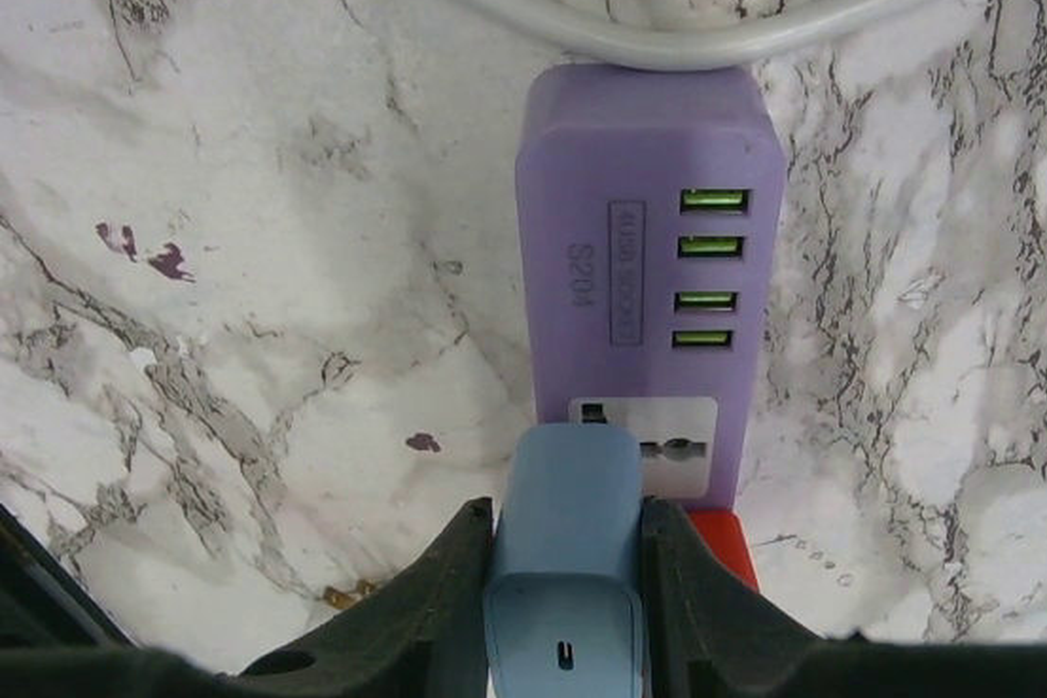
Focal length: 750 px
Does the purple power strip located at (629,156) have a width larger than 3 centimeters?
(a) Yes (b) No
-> (a) Yes
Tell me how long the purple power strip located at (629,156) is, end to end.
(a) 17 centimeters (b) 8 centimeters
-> (b) 8 centimeters
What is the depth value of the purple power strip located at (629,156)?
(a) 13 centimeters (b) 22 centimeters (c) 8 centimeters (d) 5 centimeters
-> (a) 13 centimeters
